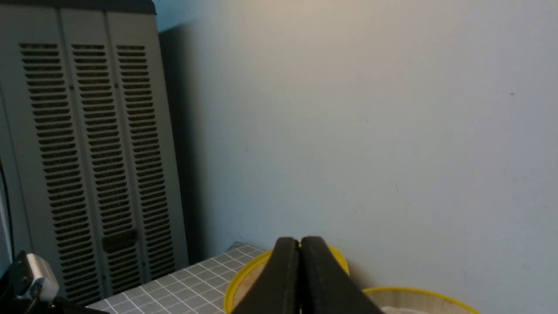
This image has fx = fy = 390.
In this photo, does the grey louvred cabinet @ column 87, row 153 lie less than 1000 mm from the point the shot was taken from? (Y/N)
Y

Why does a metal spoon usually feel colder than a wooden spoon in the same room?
Metal conducts heat away from the hand more quickly than wood does.

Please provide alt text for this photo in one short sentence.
A tilted view from a gripper shows a slatted grey cabinet, a plain pale wall and yellow-rimmed round items on a tiled surface.

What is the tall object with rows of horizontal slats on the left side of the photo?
A grey louvred cabinet

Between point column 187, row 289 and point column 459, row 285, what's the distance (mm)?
464 mm

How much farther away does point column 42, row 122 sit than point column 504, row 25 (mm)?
255 mm

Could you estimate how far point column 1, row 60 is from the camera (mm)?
691 mm

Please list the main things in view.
Louvred cabinet, pale wall, white tiles, yellow-rimmed round items, dark gripper jaws

